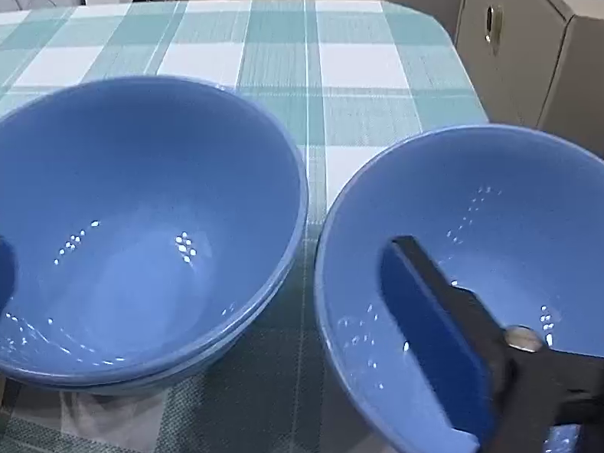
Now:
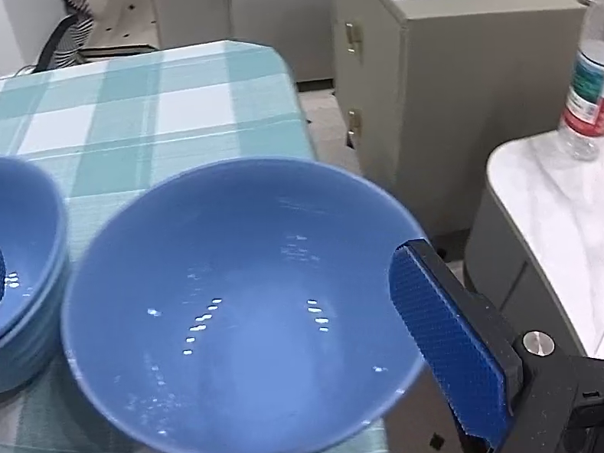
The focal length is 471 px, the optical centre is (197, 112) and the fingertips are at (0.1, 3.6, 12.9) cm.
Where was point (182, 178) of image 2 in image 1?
[429, 136]
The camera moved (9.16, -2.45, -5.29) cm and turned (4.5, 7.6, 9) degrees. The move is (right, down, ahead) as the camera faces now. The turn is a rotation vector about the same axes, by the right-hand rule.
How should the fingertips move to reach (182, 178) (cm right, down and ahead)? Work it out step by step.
Same point in image 1: (429, 136)
Lens distortion: too large to triangulate
Estimated depth ≈ 26.3 cm
Right of the camera = (x − centre x) × depth / focal length = (182 − 197) × 26.3 / 471 = -0.8 cm
Down from the camera = (y − centre y) × depth / focal length = (178 − 112) × 26.3 / 471 = 3.7 cm
From the fingertips = (right, down, depth) − fingertips = (-0.8, 3.7, 26.3) − (0.1, 3.6, 12.9) = (-0.9, 0.1, 13.4) cm
Is that point where the fingertips would close? no
